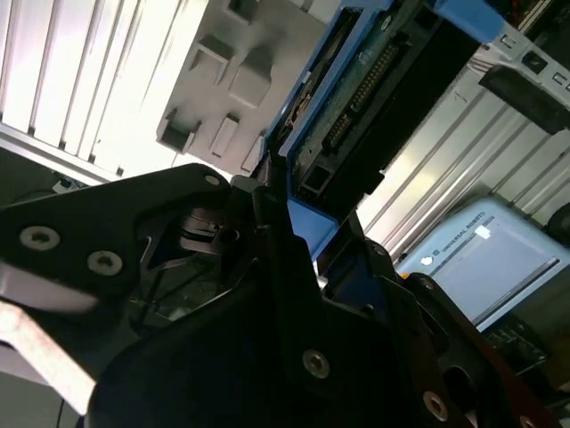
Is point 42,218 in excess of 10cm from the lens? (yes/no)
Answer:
No
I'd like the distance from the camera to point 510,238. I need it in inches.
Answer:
About 20.3in
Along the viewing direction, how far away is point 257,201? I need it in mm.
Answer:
About 108mm
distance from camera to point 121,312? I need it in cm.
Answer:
About 6.5cm
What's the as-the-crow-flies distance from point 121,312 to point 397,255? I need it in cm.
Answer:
About 55.5cm
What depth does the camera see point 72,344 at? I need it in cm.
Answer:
About 6.1cm
